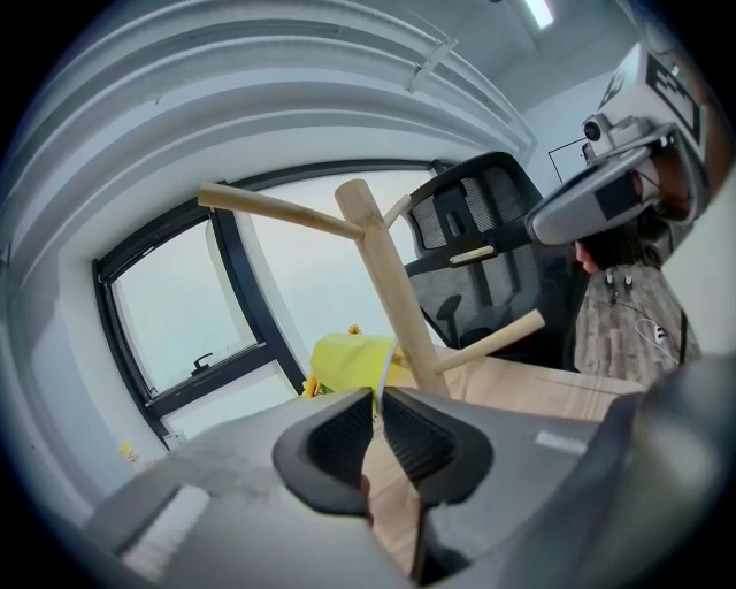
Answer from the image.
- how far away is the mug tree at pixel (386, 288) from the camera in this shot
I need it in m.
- 0.089 metres, roughly.
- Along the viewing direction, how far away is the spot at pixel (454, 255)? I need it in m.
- The spot at pixel (454, 255) sits about 0.341 metres away.
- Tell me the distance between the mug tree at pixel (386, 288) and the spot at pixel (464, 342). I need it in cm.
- That's roughly 53.2 centimetres.
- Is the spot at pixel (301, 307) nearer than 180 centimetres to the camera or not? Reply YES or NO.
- YES
